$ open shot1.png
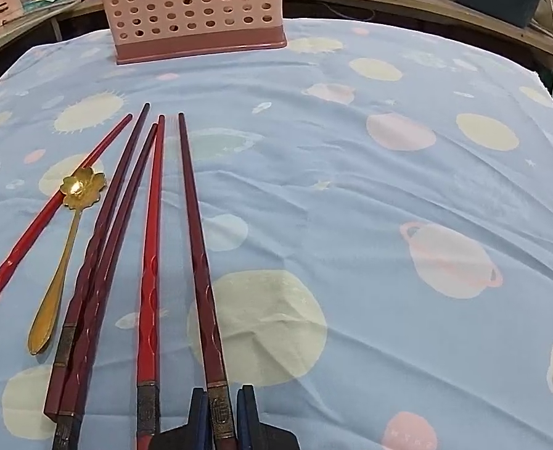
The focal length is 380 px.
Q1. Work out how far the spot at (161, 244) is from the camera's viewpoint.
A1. ~17.1 cm

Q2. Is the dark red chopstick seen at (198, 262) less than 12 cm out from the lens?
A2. no

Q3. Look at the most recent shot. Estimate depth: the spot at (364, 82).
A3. ~30.4 cm

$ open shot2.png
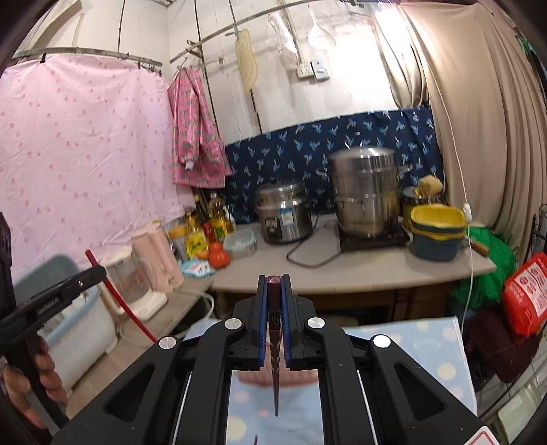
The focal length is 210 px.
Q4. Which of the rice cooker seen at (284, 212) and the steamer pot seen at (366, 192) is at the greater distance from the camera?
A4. the rice cooker

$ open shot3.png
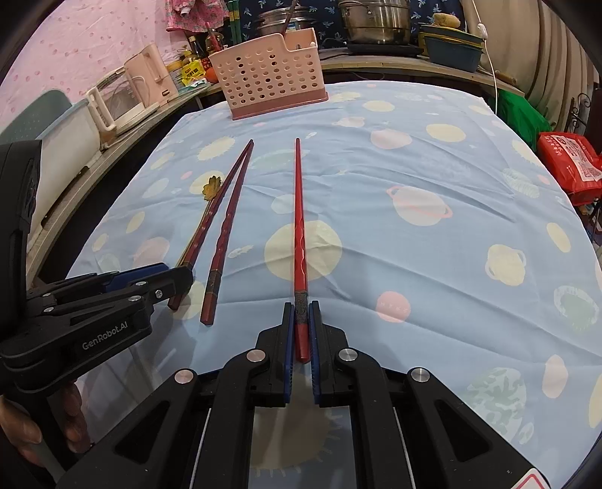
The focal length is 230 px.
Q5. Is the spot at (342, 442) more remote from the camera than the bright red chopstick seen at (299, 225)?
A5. no

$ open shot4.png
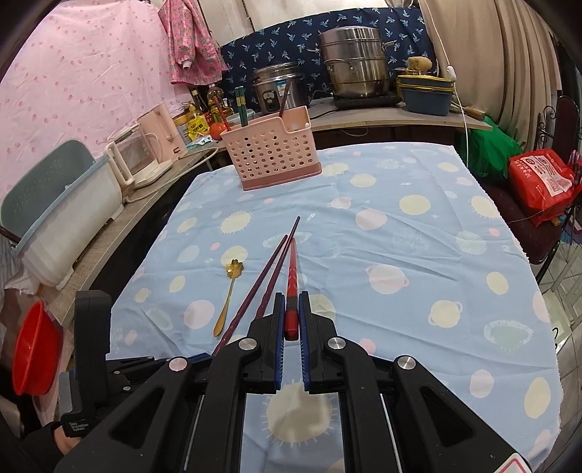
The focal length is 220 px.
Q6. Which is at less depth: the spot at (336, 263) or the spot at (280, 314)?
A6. the spot at (280, 314)

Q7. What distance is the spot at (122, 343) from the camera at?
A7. ~26.3 cm

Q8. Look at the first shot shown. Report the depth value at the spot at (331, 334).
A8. ~13.7 cm

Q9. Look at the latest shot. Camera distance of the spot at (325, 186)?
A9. ~42.0 cm

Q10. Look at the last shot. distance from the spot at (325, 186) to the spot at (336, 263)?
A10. ~19.5 cm

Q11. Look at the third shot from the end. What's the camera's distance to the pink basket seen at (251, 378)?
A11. ~37.5 cm

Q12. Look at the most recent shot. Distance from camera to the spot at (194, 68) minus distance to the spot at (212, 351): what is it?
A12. ~69.1 cm

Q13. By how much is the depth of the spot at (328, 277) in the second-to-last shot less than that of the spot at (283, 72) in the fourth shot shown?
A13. 66.6 cm

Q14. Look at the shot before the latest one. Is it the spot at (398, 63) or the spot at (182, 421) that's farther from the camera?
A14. the spot at (398, 63)

